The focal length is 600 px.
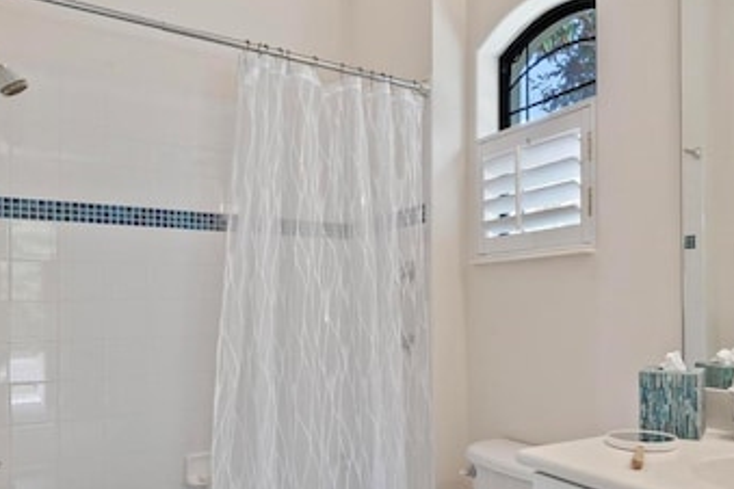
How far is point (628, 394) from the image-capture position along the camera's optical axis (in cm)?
151

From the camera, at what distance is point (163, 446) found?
2298mm

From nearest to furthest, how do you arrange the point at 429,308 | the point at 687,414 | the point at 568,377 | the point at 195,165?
the point at 687,414, the point at 568,377, the point at 429,308, the point at 195,165

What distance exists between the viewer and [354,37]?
9.13ft

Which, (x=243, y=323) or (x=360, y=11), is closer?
(x=243, y=323)

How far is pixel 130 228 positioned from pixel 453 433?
1399mm

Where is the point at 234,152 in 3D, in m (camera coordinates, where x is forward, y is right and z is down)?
(1.85, -0.36, -0.26)

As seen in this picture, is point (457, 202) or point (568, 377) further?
point (457, 202)

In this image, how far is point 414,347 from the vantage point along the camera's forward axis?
2.01 m

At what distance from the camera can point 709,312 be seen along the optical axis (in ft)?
4.42

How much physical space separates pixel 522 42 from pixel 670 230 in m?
1.04

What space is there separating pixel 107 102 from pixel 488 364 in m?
1.66

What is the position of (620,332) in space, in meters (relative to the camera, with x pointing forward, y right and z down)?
(1.56, 0.71, 0.24)

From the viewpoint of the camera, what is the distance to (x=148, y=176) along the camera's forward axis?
2411 millimetres

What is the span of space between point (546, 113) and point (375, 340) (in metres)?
0.97

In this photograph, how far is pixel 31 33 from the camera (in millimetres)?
2312

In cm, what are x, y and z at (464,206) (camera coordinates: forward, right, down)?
(221, 37, -13)

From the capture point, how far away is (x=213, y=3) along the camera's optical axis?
2.60 meters

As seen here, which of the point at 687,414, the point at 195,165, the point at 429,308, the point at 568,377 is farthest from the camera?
the point at 195,165

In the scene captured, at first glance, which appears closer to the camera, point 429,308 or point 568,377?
point 568,377

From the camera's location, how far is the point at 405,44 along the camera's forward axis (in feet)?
7.90

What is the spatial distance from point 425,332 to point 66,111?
57.9 inches

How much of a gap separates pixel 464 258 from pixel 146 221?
3.88 ft
